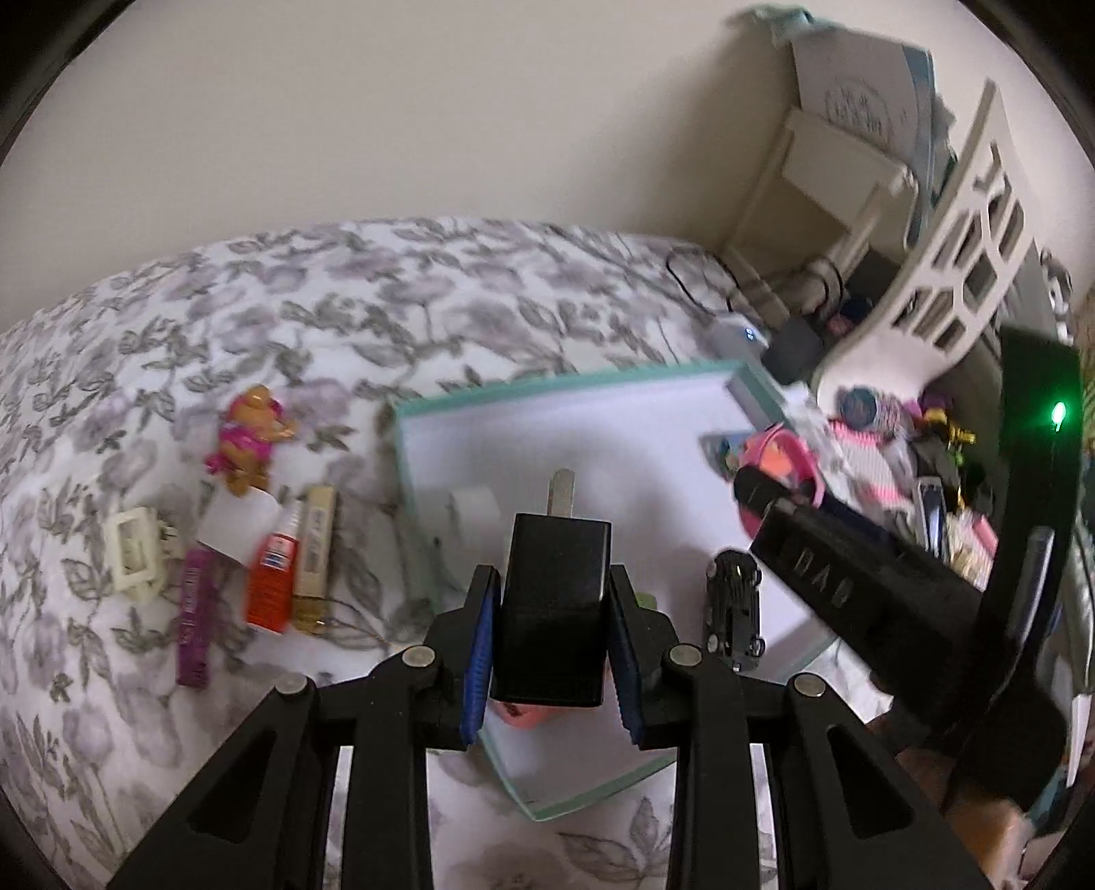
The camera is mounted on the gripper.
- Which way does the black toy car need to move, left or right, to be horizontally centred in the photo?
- Left.
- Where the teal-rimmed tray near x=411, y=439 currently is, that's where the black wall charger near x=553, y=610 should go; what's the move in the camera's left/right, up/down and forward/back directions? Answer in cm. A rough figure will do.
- 9 centimeters to the left, then 6 centimeters up, then 16 centimeters forward.
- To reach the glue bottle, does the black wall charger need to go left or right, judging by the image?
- Left.
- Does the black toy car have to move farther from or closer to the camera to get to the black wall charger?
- Closer.
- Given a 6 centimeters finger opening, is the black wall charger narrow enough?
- Yep.
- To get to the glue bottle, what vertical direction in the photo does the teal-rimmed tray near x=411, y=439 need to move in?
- Down.
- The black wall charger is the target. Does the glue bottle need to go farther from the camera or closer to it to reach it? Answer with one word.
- Closer.
